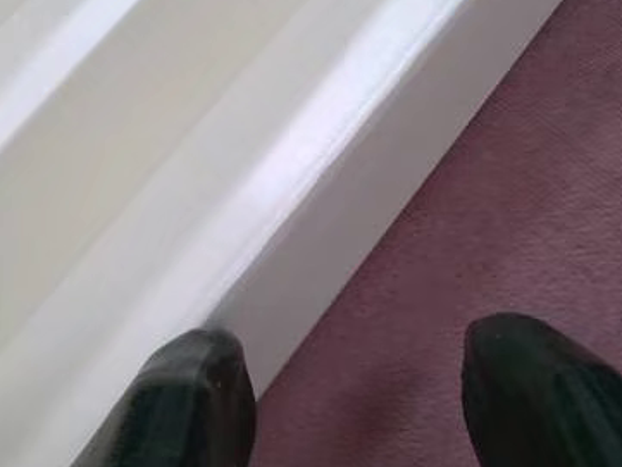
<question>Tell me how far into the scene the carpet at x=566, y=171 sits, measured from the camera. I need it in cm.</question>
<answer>About 13.7 centimeters.</answer>
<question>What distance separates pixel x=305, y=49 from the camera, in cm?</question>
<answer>Its depth is about 15.8 centimeters.</answer>
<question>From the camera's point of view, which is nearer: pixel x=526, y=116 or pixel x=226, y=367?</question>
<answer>Closer: pixel x=226, y=367</answer>
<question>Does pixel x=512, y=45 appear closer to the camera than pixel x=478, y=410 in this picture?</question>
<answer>No</answer>
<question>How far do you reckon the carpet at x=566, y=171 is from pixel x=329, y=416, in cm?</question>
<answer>It's about 6.5 centimeters.</answer>
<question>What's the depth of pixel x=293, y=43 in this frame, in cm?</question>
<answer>Depth: 15.9 centimeters.</answer>
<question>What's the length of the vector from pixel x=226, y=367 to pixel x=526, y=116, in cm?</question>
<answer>It's about 9.0 centimeters.</answer>
